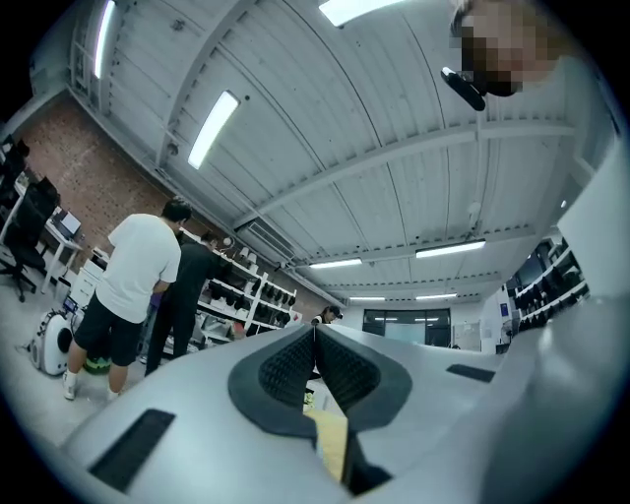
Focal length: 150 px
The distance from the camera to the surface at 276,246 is 333 centimeters.
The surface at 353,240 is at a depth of 306 centimeters.
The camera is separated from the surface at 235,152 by 180 centimeters.
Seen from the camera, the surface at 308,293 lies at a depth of 518 centimeters.
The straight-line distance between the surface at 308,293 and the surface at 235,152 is 459 centimeters.
